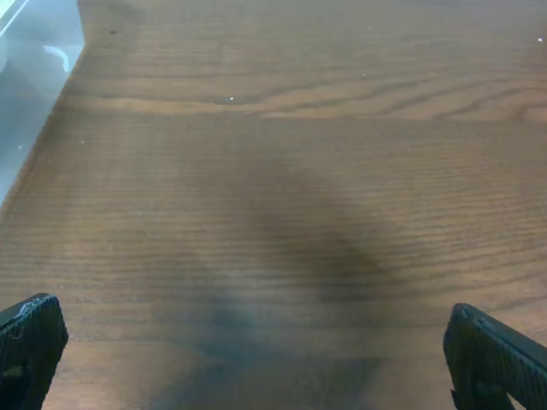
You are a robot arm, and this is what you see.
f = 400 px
Input: How much should the hand move in the plane normal to the approach direction to point right at the container at (8, 63)? Report lengths in centimeters. Roughly is fine. Positive means right and up.
Output: [-14, 4]
Input: What's the forward offset of the container at (8, 63) from the fingertips along the tool axis? Report lengths in centimeters. Roughly is fine.
Output: 16
